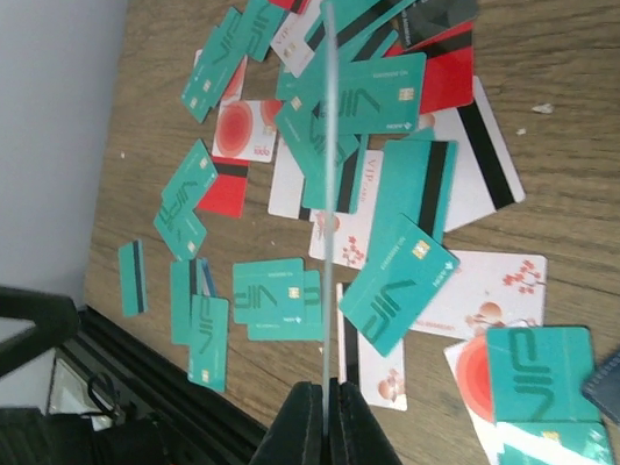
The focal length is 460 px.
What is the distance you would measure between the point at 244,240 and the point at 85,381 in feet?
1.180

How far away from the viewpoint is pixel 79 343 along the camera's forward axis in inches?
24.30

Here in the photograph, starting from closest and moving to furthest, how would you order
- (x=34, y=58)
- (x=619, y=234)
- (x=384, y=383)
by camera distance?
(x=619, y=234) < (x=384, y=383) < (x=34, y=58)

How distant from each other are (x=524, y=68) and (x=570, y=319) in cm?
14.5

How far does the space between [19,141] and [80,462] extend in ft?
1.377

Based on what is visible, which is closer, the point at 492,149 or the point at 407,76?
the point at 492,149

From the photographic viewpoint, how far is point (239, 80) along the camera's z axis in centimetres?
43.3

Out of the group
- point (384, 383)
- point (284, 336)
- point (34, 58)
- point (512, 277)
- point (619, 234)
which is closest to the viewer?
point (619, 234)

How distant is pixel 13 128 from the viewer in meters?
0.582

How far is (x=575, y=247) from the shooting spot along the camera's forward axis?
238mm

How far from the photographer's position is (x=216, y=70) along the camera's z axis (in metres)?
0.456

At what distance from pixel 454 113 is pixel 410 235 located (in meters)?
0.083

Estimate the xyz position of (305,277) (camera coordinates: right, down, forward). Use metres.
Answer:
(-0.004, 0.036, 0.361)

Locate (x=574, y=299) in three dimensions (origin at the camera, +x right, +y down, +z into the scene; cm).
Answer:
(14.1, 3.6, 23.6)

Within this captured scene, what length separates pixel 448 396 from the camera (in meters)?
0.277

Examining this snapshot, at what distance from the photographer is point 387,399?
30.4 cm

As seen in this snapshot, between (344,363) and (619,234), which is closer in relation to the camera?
(619,234)

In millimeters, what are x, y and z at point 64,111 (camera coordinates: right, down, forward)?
(-333, -165, 621)

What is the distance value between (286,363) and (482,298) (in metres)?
0.171

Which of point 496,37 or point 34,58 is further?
point 34,58

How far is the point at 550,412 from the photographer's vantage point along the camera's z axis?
0.780ft

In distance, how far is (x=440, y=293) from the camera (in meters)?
0.286

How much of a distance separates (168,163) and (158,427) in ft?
0.912
